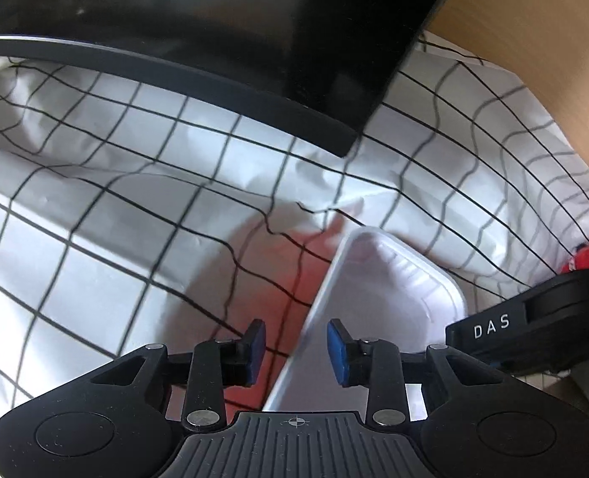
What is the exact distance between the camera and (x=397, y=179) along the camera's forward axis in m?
0.24

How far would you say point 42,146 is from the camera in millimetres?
178

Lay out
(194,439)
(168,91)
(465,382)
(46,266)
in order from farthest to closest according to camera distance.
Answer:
(168,91) > (46,266) > (465,382) > (194,439)

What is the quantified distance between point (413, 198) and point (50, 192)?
26.0cm

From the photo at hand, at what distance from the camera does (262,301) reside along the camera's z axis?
19.0 centimetres

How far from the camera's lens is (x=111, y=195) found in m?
0.15

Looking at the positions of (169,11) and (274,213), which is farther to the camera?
(274,213)

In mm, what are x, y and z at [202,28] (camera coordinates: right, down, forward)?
(-44, -102, 121)

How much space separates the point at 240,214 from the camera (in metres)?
0.19

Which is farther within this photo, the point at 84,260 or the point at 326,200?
the point at 326,200

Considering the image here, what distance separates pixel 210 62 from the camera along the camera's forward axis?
0.444ft

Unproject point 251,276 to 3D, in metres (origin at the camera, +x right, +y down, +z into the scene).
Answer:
(-0.026, 0.023, 0.188)

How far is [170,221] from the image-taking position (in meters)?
0.17

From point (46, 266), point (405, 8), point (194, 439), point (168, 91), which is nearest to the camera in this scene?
point (194, 439)

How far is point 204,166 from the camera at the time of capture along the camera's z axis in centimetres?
23.0

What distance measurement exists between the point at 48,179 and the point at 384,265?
0.690 ft

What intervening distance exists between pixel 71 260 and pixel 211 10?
0.14 metres

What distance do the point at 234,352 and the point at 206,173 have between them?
0.547ft

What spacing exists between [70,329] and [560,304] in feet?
0.74

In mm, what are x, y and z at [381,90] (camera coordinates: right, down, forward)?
(41, -70, 132)

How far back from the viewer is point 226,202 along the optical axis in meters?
0.20

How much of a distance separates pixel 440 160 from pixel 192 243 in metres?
0.20

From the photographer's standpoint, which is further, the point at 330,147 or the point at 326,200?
the point at 326,200
